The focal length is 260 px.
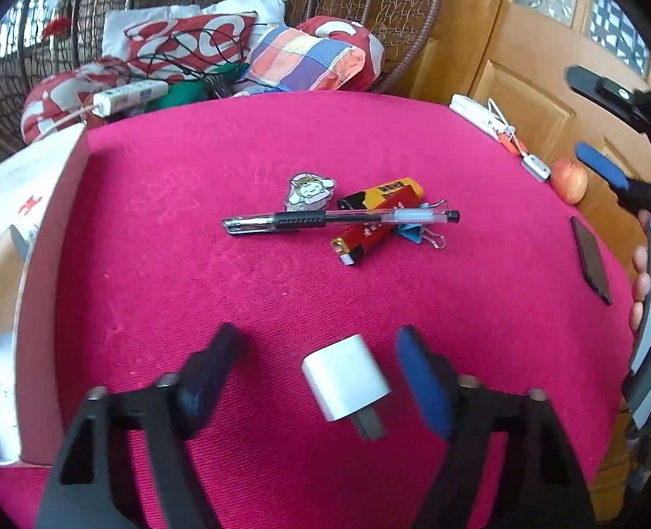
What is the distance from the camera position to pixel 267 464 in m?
0.086

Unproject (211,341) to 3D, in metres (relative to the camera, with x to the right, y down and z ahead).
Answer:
(-0.044, 0.030, 0.094)

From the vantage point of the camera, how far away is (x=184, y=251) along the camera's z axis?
14.1cm

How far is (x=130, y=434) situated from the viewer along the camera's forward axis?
7.6cm

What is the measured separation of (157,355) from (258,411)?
5.6 centimetres

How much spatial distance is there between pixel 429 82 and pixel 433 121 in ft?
0.981

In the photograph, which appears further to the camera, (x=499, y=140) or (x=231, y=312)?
(x=499, y=140)

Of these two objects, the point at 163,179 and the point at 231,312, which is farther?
the point at 163,179

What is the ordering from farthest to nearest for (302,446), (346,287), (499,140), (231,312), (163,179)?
(499,140), (163,179), (346,287), (231,312), (302,446)

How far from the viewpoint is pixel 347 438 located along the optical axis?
0.327 feet

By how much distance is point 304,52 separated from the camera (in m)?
0.362

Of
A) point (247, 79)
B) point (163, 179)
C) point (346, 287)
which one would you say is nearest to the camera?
point (346, 287)

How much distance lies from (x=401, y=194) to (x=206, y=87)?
0.418 meters

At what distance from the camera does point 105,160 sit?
180mm

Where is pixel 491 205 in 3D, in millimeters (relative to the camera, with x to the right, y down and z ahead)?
(183, -64, 243)

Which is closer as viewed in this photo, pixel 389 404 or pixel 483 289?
pixel 389 404

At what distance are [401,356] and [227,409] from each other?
0.260 ft

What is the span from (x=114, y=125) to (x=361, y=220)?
0.338 m

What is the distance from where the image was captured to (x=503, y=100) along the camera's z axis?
1.338 ft

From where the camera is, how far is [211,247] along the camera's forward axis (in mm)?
147

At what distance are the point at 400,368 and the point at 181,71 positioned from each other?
0.743m

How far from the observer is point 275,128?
0.249 metres

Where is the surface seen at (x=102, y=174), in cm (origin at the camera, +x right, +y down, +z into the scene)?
(-20.4, -8.3, 16.8)
